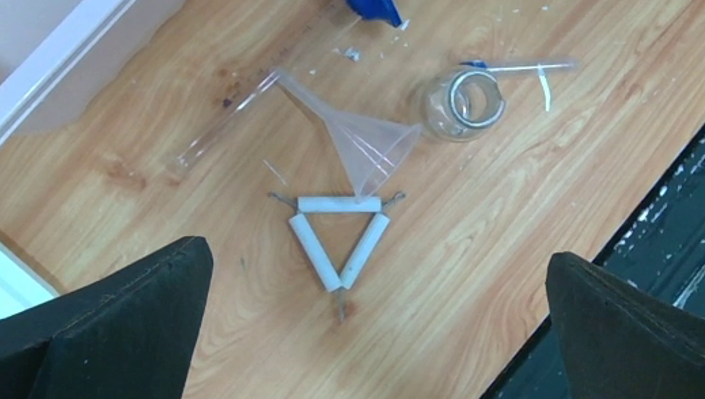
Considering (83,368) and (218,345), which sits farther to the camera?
(218,345)

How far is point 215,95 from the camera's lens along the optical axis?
0.385 m

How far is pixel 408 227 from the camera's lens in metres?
0.403

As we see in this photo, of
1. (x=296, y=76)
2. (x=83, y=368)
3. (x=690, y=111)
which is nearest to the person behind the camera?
(x=83, y=368)

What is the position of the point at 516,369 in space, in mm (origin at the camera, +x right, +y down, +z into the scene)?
(118, 122, 418)

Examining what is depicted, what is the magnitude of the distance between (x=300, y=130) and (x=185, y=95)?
78mm

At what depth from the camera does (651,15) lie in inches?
16.10

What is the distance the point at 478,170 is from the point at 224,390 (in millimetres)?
228

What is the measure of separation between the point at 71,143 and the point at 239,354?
0.175m

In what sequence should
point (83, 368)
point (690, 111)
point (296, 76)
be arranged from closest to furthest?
point (83, 368) → point (296, 76) → point (690, 111)

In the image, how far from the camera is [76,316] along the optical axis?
0.311 ft

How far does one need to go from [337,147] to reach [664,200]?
0.246 meters

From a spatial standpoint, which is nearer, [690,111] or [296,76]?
[296,76]

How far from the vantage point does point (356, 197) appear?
379mm

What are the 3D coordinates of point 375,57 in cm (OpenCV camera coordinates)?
(1.6, -9.6, 39.3)

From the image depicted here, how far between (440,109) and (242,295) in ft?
0.594

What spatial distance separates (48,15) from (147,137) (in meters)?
0.097

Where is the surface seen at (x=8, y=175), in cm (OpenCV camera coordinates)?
(-21.7, -1.5, 37.7)

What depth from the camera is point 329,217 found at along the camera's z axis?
396 millimetres

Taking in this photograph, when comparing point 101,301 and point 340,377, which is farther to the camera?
point 340,377

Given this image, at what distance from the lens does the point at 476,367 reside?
41.4 cm

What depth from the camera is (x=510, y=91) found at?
0.403 meters

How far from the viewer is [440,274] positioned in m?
0.407
